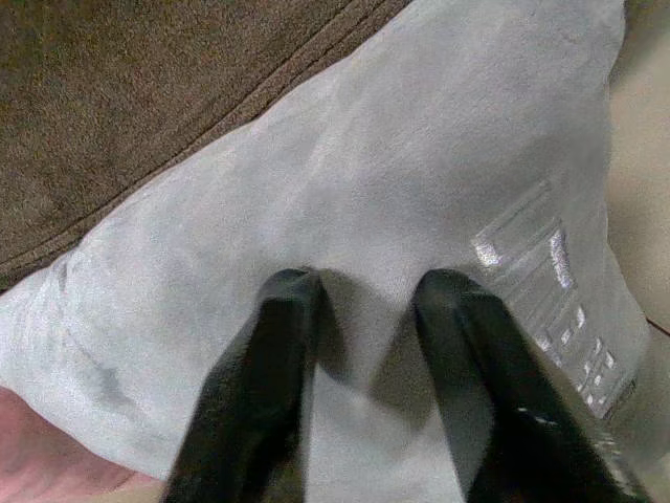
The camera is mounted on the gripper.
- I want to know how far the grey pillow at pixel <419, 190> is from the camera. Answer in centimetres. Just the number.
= 9.7
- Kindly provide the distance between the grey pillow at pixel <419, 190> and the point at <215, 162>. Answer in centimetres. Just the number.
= 5.5
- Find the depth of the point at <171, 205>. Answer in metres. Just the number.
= 0.115
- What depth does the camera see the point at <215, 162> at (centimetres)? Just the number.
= 11.4
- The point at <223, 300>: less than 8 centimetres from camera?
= Nope.
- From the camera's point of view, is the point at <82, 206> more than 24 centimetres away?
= Nope.
